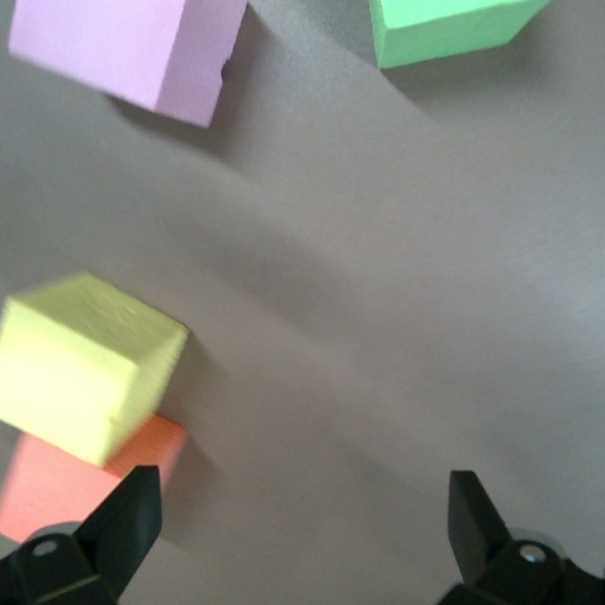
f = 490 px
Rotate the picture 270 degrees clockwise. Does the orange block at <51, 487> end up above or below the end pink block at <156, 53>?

below

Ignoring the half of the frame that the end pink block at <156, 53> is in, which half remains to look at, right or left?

right

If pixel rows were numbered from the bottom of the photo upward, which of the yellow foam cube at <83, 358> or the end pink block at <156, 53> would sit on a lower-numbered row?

the yellow foam cube

